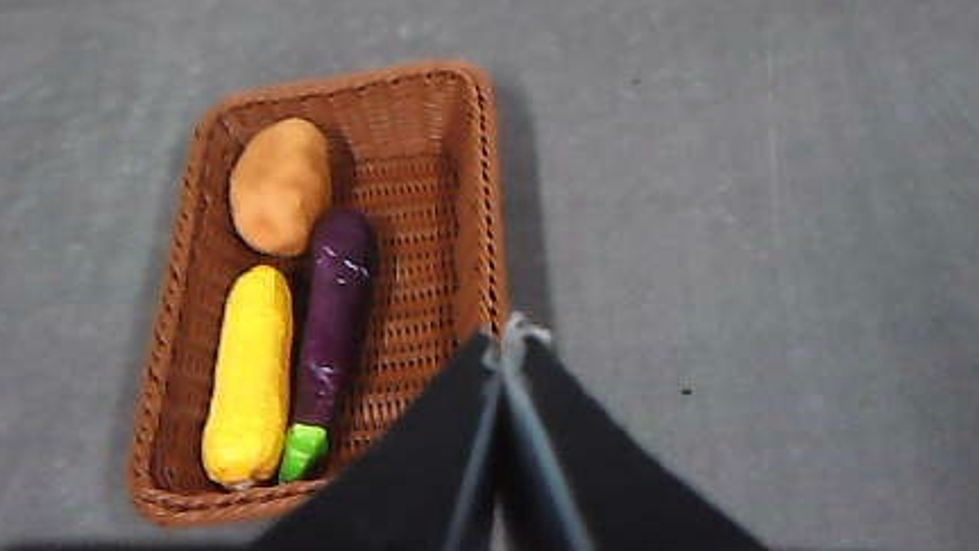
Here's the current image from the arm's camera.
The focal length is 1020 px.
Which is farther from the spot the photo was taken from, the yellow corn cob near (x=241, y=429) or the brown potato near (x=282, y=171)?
The brown potato
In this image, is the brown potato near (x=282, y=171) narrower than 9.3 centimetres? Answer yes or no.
Yes
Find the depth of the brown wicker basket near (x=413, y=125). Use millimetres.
667 millimetres
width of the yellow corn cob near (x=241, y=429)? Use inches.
1.6 inches
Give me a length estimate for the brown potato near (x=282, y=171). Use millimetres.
85 millimetres
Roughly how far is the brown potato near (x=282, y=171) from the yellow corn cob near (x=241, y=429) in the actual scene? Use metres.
0.157 metres
